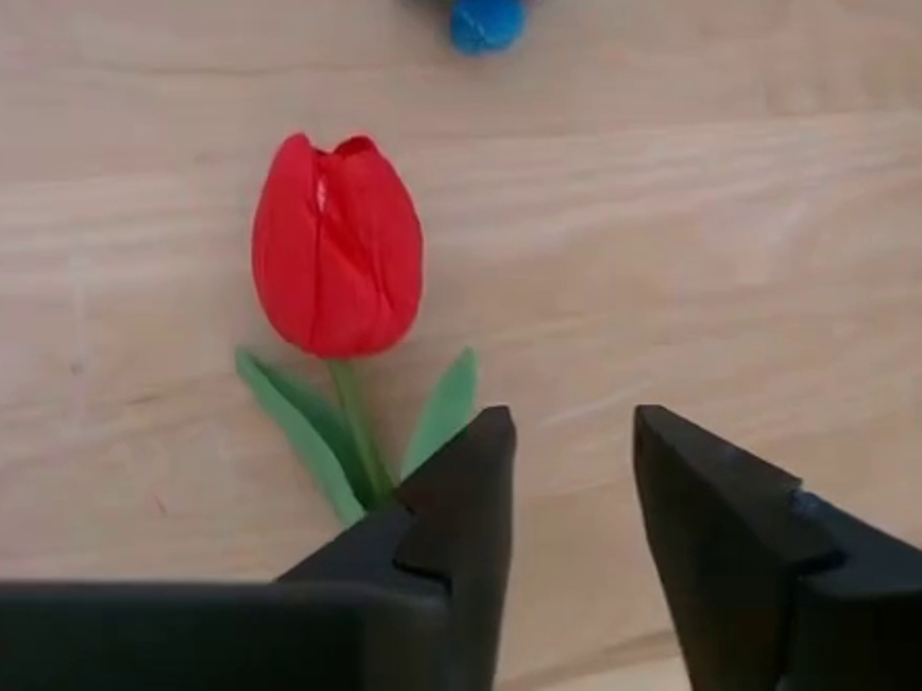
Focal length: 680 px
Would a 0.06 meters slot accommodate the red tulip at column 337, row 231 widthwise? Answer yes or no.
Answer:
Yes
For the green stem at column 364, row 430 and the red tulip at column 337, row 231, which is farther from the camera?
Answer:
green stem
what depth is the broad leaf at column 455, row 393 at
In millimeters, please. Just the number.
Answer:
163
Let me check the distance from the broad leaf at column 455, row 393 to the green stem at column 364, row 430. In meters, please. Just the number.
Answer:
0.024
